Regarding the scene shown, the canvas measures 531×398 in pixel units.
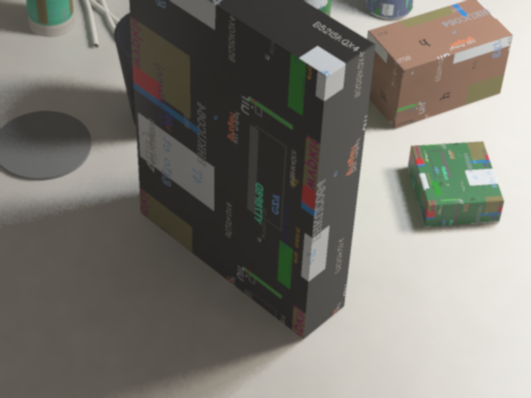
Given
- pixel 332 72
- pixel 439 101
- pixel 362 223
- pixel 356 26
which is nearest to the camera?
pixel 332 72

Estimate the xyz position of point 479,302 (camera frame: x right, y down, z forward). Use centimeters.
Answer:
(18.7, 9.0, 113.2)

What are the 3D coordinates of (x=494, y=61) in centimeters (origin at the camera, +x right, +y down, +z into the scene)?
(22.7, -13.6, 128.6)

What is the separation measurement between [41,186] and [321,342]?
1.025ft

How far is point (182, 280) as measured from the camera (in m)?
1.138

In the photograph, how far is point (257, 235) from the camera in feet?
3.483

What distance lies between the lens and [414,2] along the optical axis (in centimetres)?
142.9

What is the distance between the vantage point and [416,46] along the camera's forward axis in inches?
49.30

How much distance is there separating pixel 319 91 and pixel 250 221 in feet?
0.621

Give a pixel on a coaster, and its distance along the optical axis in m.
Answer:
(43, 145), 1.246 m

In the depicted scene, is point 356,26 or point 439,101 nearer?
point 439,101

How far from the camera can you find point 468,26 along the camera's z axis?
127.7cm

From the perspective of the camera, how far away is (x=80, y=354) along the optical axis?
107.9 cm

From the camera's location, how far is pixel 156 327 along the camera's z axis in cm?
110.1

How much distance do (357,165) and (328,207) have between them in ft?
0.129

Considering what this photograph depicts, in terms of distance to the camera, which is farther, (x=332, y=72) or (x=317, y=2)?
(x=317, y=2)

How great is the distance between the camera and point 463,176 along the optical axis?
47.23 inches

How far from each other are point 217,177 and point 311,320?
14.6 centimetres
